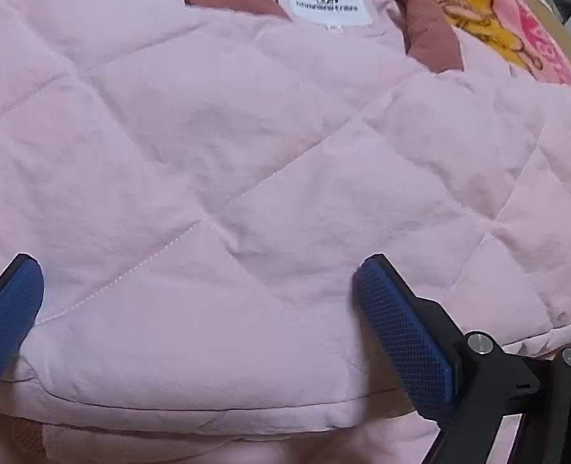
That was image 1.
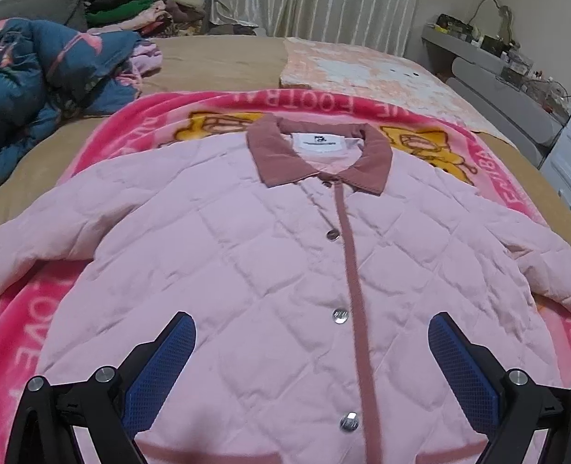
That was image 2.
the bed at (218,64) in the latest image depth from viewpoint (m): 0.861
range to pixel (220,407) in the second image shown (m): 0.178
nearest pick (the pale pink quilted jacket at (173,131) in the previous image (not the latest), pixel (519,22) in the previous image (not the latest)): pale pink quilted jacket at (173,131) in the previous image (not the latest)
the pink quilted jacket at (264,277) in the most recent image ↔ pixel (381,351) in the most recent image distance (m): 0.129
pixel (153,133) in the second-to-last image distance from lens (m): 0.125
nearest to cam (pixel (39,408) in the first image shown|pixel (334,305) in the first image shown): pixel (39,408) in the first image shown
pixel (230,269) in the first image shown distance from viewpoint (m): 0.116
